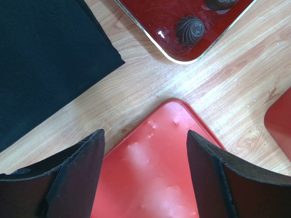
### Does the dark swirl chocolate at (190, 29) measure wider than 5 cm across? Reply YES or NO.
NO

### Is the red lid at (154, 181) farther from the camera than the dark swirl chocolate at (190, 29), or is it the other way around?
The red lid is further.

